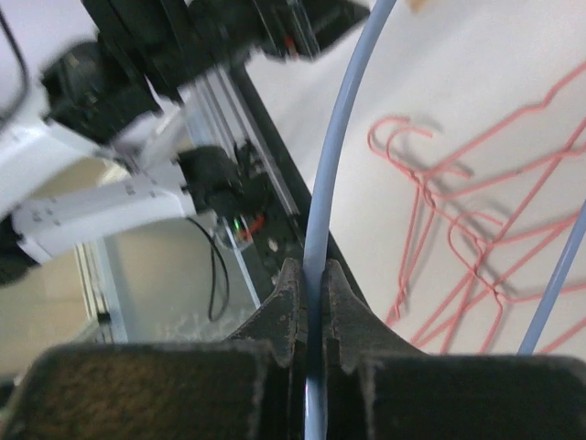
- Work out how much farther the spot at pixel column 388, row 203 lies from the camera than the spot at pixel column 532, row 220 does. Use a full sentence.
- The spot at pixel column 388, row 203 is farther by 10.4 centimetres.
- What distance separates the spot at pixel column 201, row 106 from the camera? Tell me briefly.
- About 75.8 centimetres.
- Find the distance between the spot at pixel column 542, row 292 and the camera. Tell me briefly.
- That's 38.9 centimetres.
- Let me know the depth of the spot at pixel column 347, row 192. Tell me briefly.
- Approximately 54.7 centimetres.
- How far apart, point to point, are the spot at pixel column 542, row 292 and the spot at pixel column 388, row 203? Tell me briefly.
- I get 20.2 centimetres.
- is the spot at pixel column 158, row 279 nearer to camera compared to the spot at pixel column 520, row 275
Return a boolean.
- False
